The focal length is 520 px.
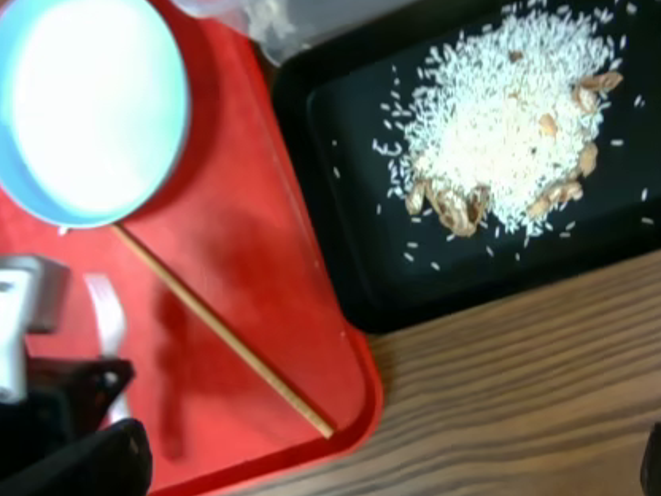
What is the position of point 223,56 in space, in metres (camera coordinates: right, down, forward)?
(-0.077, -0.140, 0.391)

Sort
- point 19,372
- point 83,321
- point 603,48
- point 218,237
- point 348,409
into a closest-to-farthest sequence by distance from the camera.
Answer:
point 19,372
point 603,48
point 348,409
point 218,237
point 83,321

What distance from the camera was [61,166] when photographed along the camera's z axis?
43.7cm

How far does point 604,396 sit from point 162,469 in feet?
1.12

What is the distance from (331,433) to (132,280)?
196 millimetres

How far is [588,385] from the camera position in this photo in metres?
0.32

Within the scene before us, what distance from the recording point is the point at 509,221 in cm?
32.9

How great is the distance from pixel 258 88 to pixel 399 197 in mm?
128

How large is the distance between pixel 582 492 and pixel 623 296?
0.14 meters

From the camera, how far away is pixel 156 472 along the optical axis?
0.43m

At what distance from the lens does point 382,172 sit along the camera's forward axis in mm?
356

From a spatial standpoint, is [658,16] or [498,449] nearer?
[658,16]

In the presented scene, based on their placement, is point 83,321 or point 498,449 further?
point 83,321

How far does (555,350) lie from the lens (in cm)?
32.8

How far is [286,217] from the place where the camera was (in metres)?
0.38

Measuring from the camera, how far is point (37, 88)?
43.9cm

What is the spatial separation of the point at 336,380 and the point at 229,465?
0.11 meters

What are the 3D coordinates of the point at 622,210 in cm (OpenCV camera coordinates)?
(18.5, -2.4, 30.6)

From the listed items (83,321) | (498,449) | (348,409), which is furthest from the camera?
(83,321)

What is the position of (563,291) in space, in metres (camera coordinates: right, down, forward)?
(0.154, 0.029, 0.324)

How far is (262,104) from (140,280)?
169mm

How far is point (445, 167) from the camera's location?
33.9cm

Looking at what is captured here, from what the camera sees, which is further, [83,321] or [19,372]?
[83,321]
